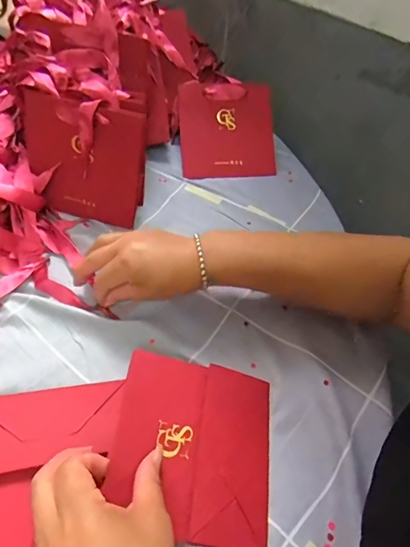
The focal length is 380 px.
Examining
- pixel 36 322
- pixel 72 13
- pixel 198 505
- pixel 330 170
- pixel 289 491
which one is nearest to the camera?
pixel 198 505

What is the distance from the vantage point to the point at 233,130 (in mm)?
577

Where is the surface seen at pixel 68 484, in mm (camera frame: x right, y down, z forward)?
(-87, 136, 246)

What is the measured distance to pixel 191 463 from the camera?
12.40 inches

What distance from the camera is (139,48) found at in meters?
0.481

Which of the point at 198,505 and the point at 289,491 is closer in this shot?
the point at 198,505

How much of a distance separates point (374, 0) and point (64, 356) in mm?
612

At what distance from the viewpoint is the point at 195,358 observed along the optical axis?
0.392 meters

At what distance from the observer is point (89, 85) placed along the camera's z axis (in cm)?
42.0

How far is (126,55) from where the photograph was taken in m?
0.487

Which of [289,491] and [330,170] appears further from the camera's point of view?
[330,170]

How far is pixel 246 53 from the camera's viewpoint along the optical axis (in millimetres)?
614

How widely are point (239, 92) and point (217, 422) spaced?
18.27 inches

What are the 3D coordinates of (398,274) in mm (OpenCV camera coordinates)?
(179, 1, 352)

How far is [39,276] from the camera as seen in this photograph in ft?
1.434

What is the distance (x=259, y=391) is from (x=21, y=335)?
0.249 meters

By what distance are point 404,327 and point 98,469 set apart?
0.308 meters

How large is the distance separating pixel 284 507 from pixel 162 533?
0.128 metres

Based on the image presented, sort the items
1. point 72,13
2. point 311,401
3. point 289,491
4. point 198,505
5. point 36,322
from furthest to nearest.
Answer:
point 72,13, point 36,322, point 311,401, point 289,491, point 198,505

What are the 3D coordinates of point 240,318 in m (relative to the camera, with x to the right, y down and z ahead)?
(0.039, 0.050, 0.420)

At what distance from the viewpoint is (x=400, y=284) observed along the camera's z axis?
0.359 metres

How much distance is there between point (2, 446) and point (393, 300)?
14.44 inches

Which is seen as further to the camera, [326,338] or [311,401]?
[326,338]
